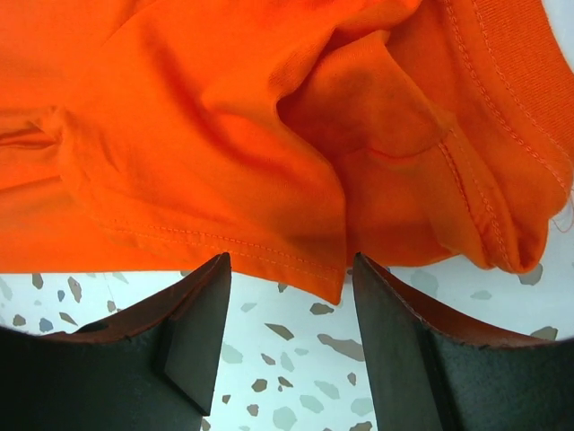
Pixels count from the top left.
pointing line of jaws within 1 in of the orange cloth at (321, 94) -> No.
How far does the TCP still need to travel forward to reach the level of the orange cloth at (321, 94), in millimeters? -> Projected onto the approach axis, the distance from the fingertips to the orange cloth at (321, 94) comes to 33 mm.
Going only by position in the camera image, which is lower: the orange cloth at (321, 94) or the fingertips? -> In the camera image, the fingertips appear lower than the orange cloth at (321, 94).
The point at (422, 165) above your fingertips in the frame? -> Yes.
